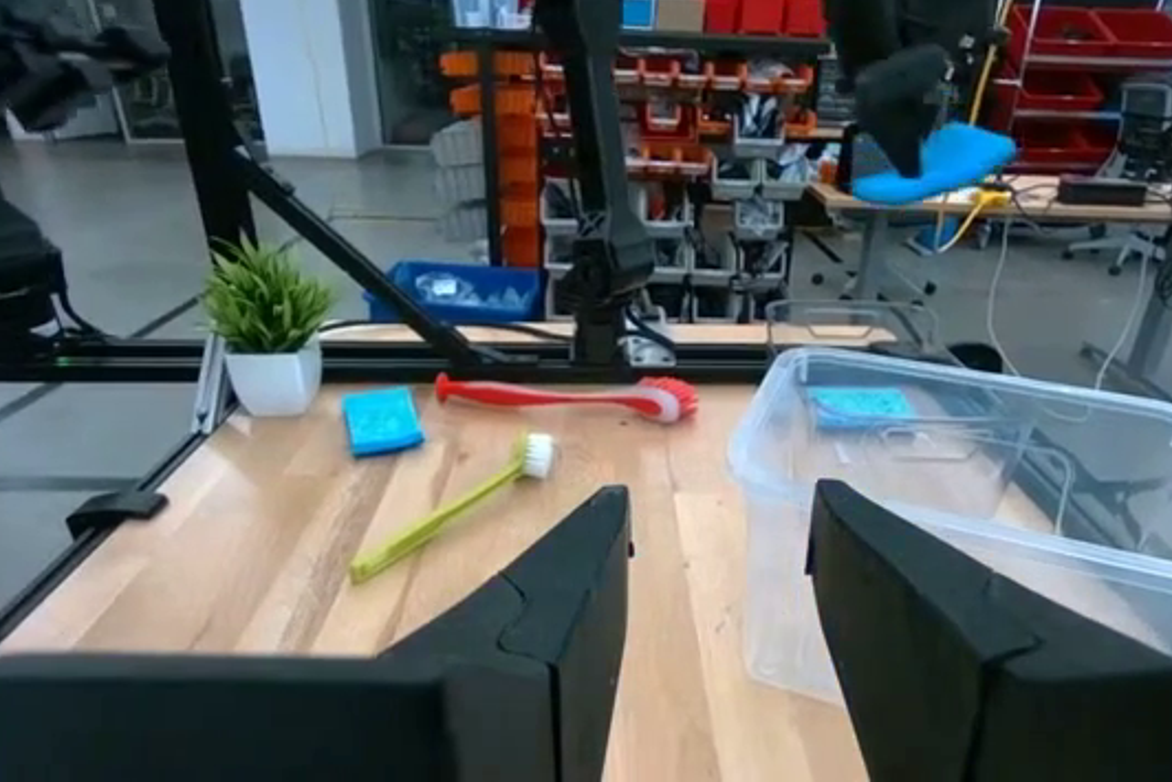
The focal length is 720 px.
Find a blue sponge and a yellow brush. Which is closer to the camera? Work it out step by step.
Blue sponge: at (380, 410), depth ~ 67.3 cm
Yellow brush: at (532, 463), depth ~ 59.0 cm
Depths: 59.0 < 67.3
Closer: yellow brush
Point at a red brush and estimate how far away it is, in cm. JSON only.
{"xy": [664, 397], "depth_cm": 68.6}
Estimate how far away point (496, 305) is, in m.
2.467
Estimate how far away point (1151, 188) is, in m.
2.479
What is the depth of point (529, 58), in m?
2.428
